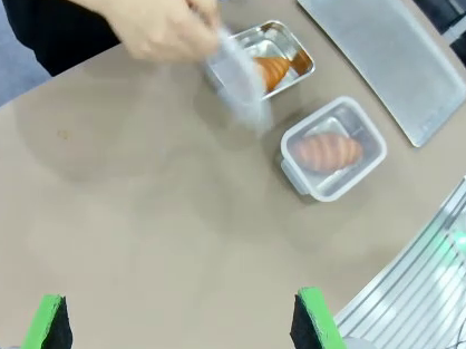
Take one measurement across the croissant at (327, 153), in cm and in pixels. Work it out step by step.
Physical size: about 6.8 cm
Edges: (327, 133), (327, 172)
Apparent size = 172 - 133 = 39 px
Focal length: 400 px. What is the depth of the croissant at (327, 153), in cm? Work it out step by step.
Depth = focal length * physical size / apparent size = 400 * 6.8 / 39 = 69.7 cm
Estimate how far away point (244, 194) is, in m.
0.649
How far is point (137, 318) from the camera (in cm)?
57.1
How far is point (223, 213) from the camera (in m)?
0.635
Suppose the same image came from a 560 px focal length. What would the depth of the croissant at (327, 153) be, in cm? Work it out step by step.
Depth = focal length * physical size / apparent size = 560 * 6.8 / 39 = 97.6 cm
